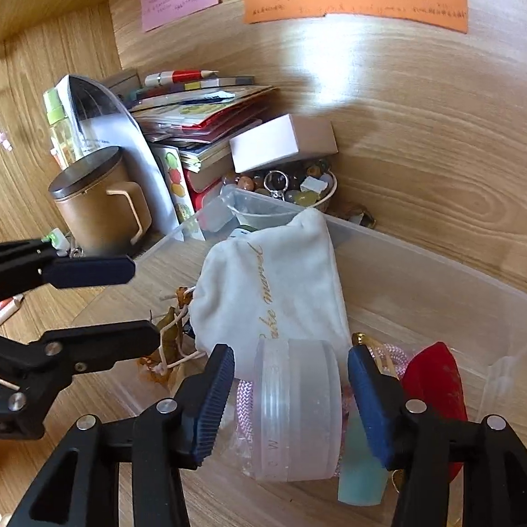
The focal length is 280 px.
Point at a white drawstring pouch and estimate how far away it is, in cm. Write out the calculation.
Pixel: (269, 283)
Edges: (190, 322), (342, 293)
Apparent size = sqrt((342 - 190)**2 + (322 - 293)**2) = 155 px
True size ~ 9.1 cm
Depth = focal length * true size / apparent size = 280 * 9.1 / 155 = 16.4 cm
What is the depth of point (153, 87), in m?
0.242
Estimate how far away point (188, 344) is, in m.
0.193
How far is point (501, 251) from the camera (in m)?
0.222
